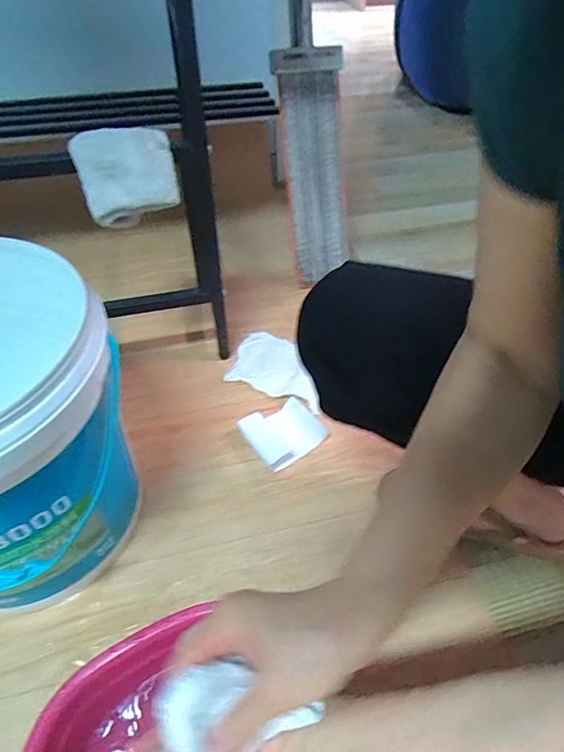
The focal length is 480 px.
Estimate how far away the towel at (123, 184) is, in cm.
61.3
